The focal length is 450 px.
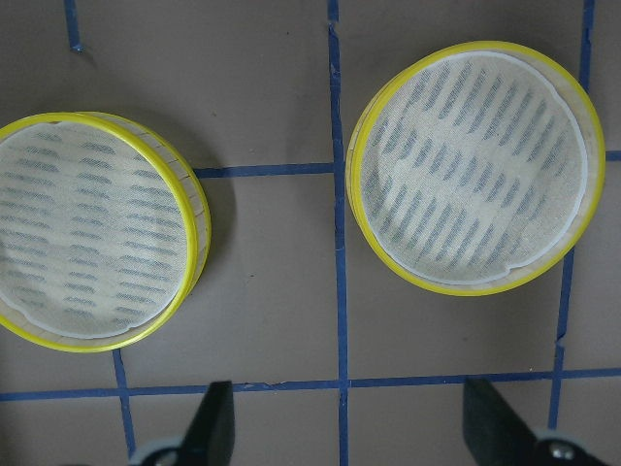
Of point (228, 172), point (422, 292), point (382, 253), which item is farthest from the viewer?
point (422, 292)

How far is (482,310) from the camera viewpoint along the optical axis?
0.48m

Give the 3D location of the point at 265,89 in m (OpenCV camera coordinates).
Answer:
(-0.045, -0.137, 0.432)

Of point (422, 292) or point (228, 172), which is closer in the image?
point (228, 172)

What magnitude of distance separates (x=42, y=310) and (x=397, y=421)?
39.1cm

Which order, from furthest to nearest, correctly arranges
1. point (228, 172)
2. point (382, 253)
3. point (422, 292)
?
point (422, 292)
point (228, 172)
point (382, 253)

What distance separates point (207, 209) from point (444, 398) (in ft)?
1.09

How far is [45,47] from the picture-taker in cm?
42.3

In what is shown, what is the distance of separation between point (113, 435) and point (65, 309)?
0.576 ft

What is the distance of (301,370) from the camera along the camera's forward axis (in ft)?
1.63

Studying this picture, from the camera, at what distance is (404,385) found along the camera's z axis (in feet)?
1.65

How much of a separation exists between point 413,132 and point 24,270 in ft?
1.29

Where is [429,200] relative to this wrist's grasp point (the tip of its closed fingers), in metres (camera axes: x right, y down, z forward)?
(0.101, -0.089, 0.274)

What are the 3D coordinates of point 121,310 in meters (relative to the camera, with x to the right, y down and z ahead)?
(-0.186, 0.075, 0.440)

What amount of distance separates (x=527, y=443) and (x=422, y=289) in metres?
0.37

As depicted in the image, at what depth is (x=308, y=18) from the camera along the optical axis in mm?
418

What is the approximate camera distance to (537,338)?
19.30 inches

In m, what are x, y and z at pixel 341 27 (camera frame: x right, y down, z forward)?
(0.027, -0.191, 0.421)

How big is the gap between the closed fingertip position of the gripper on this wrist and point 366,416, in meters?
0.38

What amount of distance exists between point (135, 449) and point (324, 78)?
46.2 centimetres

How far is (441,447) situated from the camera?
52.0cm

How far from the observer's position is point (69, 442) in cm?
51.8

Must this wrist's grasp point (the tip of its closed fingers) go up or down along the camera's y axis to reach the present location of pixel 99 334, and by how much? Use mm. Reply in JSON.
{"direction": "down", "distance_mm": 41}

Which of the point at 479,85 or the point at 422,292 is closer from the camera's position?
the point at 479,85

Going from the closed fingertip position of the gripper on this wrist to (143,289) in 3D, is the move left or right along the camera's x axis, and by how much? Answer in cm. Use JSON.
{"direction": "left", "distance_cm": 17.6}

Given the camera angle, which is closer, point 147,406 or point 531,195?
point 531,195

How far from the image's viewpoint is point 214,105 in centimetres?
43.5
